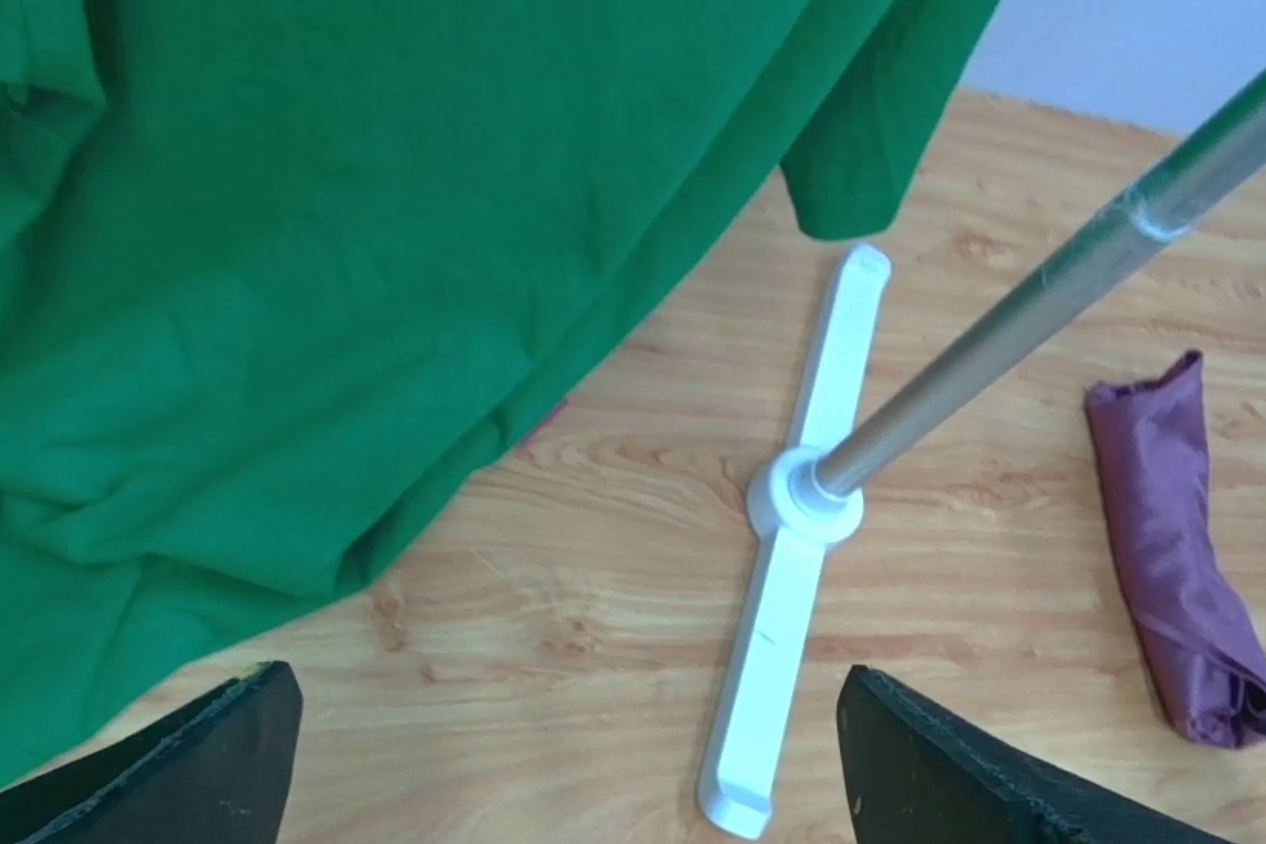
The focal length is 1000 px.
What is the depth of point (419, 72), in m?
0.294
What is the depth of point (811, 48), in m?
0.308
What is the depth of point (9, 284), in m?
0.328
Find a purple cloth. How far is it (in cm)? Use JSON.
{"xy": [1223, 699], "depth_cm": 56.6}
